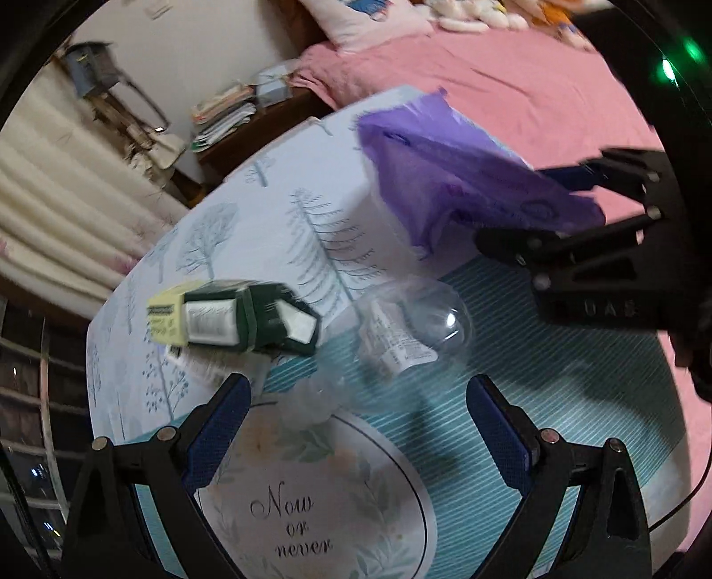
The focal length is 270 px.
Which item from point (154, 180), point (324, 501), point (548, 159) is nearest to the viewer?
point (324, 501)

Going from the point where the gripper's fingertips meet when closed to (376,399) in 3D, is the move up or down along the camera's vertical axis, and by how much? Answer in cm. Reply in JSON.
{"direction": "down", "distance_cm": 2.5}

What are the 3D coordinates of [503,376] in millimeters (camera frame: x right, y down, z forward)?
(87, 44, 142)

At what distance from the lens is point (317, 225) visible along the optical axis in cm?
21.8

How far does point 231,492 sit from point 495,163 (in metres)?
0.267

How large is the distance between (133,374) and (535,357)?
0.384m

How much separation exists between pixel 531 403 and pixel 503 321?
54 mm

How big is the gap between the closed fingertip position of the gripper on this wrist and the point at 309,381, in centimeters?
5.8

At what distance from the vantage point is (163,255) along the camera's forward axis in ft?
0.925

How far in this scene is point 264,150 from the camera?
2.255 ft

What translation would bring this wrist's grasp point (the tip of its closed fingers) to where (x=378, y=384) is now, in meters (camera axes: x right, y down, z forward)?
(0.014, 0.016, 0.032)

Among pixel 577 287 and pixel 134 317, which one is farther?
pixel 134 317

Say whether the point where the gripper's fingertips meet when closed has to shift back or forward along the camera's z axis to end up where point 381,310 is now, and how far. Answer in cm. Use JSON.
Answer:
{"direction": "forward", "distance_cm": 2.6}

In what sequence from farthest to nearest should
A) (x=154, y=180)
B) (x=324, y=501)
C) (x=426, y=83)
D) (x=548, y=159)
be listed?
1. (x=154, y=180)
2. (x=426, y=83)
3. (x=548, y=159)
4. (x=324, y=501)

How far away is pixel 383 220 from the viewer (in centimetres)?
20.1

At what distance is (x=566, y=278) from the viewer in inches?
3.27

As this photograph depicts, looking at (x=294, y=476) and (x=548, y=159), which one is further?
(x=548, y=159)

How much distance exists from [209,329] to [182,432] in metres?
0.054

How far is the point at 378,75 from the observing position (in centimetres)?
50.0

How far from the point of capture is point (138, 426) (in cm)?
21.1

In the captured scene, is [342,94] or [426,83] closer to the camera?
[426,83]

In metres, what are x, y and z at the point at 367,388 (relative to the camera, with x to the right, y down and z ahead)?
(0.007, 0.053, 0.164)

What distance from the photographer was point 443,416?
14.5 cm

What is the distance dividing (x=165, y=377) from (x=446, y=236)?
28.1 centimetres

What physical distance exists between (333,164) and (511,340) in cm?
21.3

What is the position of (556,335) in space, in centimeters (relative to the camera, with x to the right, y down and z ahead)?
(12.5, 2.1, 13.8)

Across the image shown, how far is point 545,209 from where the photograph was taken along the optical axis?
0.098 metres
